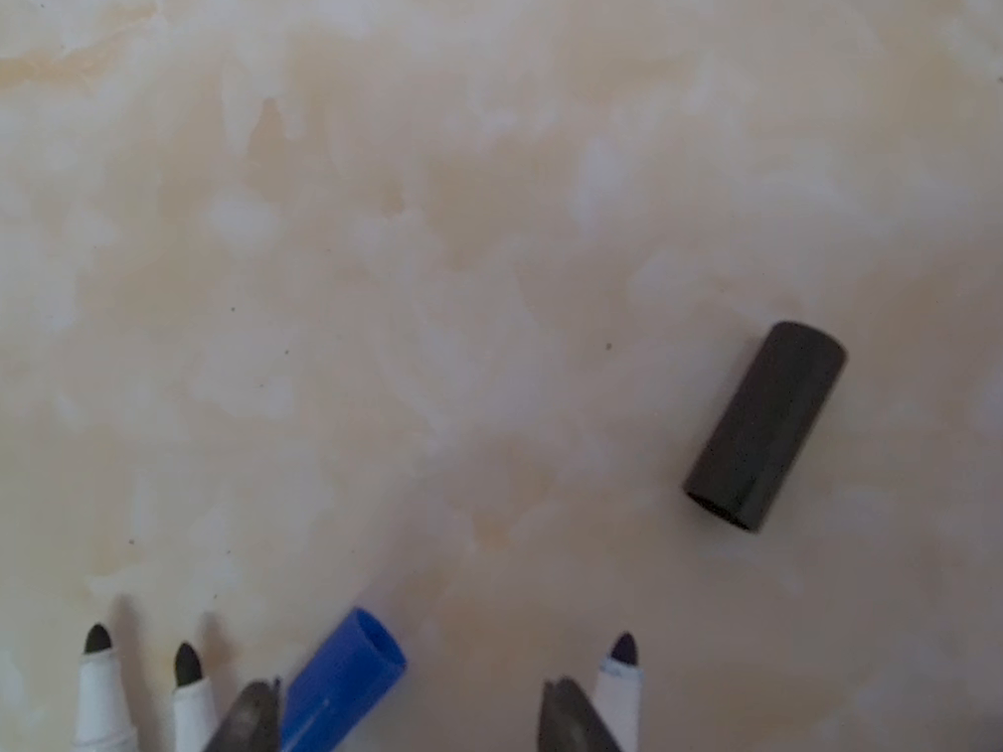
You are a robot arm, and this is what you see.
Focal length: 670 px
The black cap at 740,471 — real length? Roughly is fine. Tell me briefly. Best guess, 4 cm.
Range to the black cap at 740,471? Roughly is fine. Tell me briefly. It's 11 cm away.
